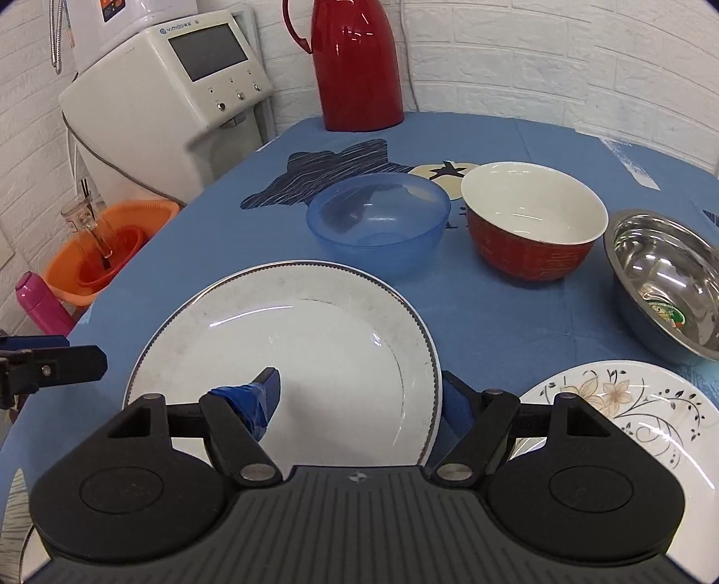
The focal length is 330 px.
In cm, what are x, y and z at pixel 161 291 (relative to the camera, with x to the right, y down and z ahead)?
(-17.9, -0.2, 26.5)

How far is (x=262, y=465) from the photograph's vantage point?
58 mm

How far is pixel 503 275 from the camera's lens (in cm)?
22.5

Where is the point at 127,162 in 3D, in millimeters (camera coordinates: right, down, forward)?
(-469, -265, 519)

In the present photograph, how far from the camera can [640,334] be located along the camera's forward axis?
5.92 inches

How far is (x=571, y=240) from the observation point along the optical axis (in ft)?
0.694

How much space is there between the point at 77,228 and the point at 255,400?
652 millimetres

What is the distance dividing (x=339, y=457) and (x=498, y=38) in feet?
1.983

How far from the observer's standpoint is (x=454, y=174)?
340mm

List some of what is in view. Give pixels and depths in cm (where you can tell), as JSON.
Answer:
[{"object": "red bowl", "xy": [530, 220], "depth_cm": 24.0}, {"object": "white plate", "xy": [306, 351], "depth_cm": 17.2}, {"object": "red thermos jug", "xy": [355, 68], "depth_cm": 42.2}, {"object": "flowered plate", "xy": [629, 404], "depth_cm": 12.5}, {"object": "steel bowl", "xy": [665, 279]}, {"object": "white machine", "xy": [180, 99], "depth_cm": 39.6}]

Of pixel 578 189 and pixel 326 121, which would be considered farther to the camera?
pixel 326 121

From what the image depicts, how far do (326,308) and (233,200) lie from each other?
253mm

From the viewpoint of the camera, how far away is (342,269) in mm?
183

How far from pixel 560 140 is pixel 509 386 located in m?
0.436

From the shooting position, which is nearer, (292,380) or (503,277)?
(292,380)

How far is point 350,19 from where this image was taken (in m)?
0.372

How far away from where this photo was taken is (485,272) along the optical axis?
22.9 centimetres

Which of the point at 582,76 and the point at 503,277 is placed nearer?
the point at 503,277
